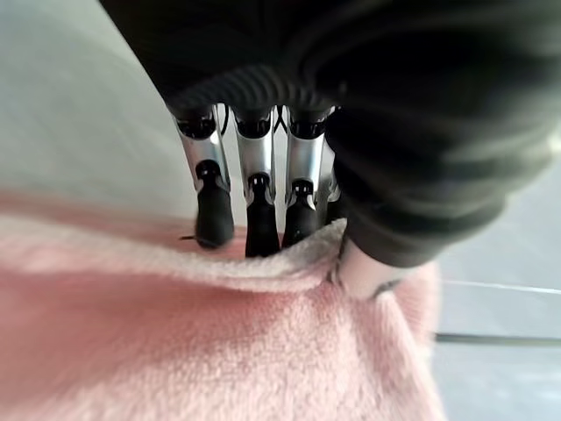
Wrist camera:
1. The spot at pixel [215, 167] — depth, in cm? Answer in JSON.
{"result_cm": 14.4}
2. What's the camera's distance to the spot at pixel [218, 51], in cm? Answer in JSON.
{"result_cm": 6.4}
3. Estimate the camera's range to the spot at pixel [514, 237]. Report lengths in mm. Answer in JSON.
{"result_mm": 285}
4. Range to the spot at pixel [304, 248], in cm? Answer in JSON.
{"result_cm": 12.8}
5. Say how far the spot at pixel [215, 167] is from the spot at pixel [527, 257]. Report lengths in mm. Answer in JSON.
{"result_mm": 330}
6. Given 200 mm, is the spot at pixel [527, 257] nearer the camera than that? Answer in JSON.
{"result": false}
